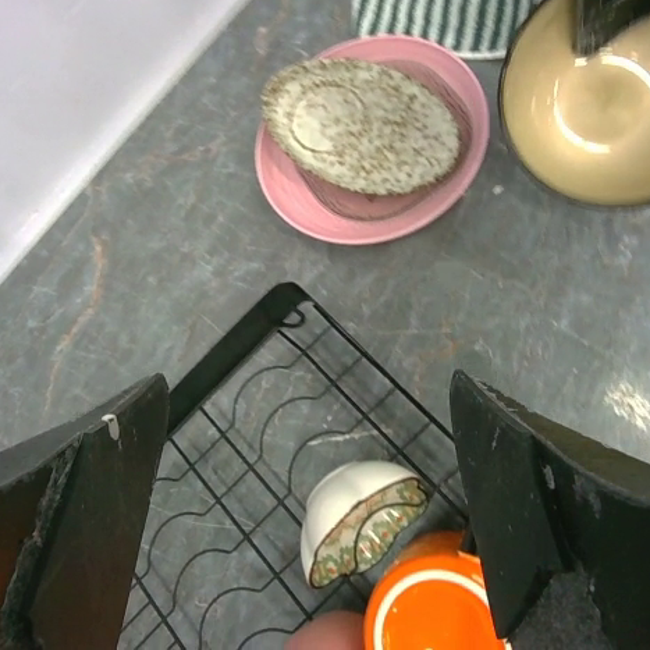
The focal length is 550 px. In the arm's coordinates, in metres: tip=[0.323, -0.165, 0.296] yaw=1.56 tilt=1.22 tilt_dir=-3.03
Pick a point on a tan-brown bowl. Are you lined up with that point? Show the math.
Tan-brown bowl: pixel (627, 124)
Where the gripper would land if lowered straight down: (436, 456)
Offset right in the image ≈ 0.140 m
Offset up in the image ≈ 0.184 m
Image right, in the arm's axes = (cos(yaw), sin(yaw)) = (cos(1.56), sin(1.56)) = (0.011, 1.000)
Image up, in the arm's axes = (-sin(yaw), cos(yaw)) = (-1.000, 0.011)
Move = offset right × image right + offset up × image up = 0.140 × (0.011, 1.000) + 0.184 × (-1.000, 0.011) = (-0.182, 0.142) m
Target = tip + move = (0.323, -0.165) + (-0.182, 0.142) = (0.141, -0.023) m
Distance to move = √((-0.182)² + 0.142²) = 0.231 m
Lined up (within 0.02 m)? 0.231 ≥ 0.02, so no
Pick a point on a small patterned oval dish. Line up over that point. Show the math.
Small patterned oval dish: pixel (359, 124)
Where the gripper would land if lowered straight down: (436, 456)
Offset right in the image ≈ -0.040 m
Offset up in the image ≈ 0.275 m
Image right, in the arm's axes = (cos(yaw), sin(yaw)) = (cos(1.56), sin(1.56)) = (0.011, 1.000)
Image up, in the arm's axes = (-sin(yaw), cos(yaw)) = (-1.000, 0.011)
Move = offset right × image right + offset up × image up = -0.040 × (0.011, 1.000) + 0.275 × (-1.000, 0.011) = (-0.275, -0.037) m
Target = tip + move = (0.323, -0.165) + (-0.275, -0.037) = (0.048, -0.202) m
Distance to move = √((-0.275)² + (-0.037)²) = 0.277 m
Already lined up (within 0.02 m)? 0.277 ≥ 0.02, so no
